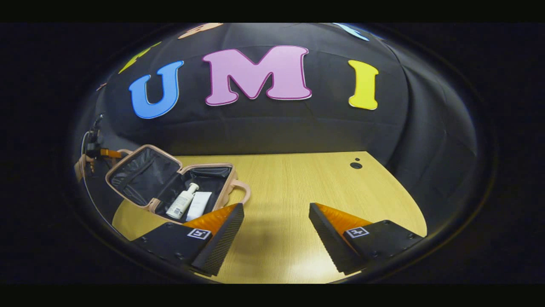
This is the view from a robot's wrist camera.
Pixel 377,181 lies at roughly 0.384 metres from the camera.
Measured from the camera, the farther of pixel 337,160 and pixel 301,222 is pixel 337,160.
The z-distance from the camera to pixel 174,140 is 0.489 metres.
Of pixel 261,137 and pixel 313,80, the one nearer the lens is pixel 313,80.
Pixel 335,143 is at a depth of 0.537 metres.
